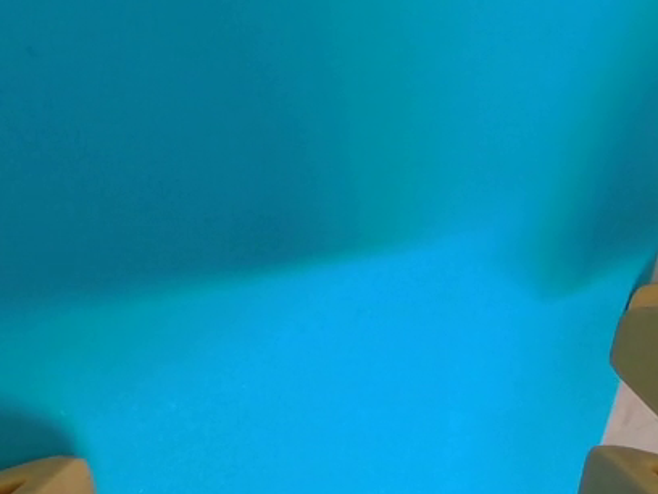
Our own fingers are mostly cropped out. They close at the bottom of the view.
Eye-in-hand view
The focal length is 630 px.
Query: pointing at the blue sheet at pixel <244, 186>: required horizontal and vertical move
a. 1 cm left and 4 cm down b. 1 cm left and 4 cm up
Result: b. 1 cm left and 4 cm up
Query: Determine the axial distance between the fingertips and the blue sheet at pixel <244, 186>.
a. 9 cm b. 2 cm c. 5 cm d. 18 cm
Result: b. 2 cm
